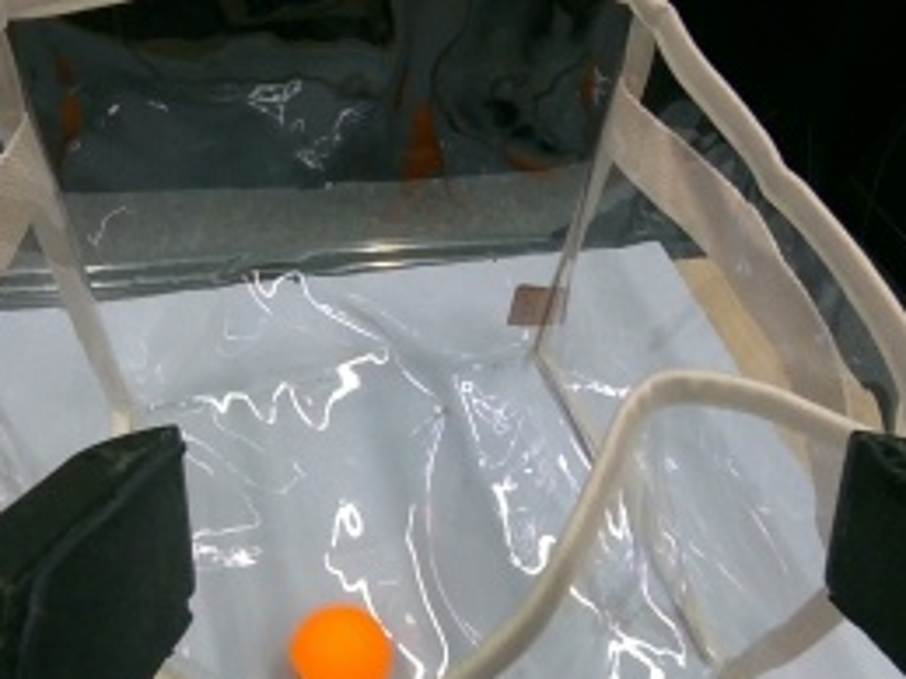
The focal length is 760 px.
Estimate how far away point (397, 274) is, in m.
0.453
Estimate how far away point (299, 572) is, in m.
0.339
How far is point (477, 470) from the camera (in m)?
0.384
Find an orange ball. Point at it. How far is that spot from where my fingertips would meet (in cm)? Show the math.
Where the fingertips would meet: pixel (506, 463), depth ≈ 11.2 cm
Orange ball: pixel (341, 645), depth ≈ 29.2 cm
Forward = object depth - fingertip depth = 29.2 - 11.2 = 18.0 cm
Right of the fingertips ≈ -4.9 cm
Down from the fingertips ≈ 8.1 cm
Total distance = sqrt(forward^2 + right^2 + down^2) = sqrt(18.0^2 + (-4.9)^2 + 8.1^2) = 20.3 cm
